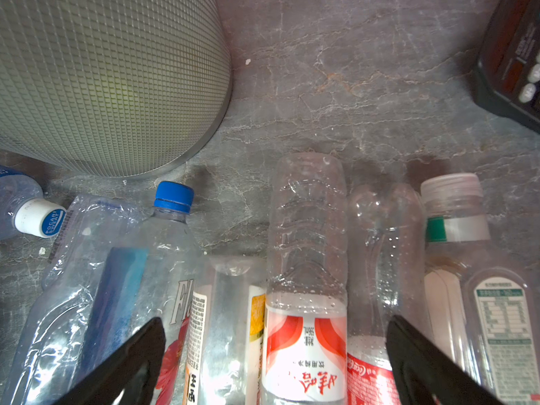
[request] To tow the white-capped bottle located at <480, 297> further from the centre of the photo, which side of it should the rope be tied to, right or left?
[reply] right
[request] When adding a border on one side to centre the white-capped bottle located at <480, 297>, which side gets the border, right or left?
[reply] right
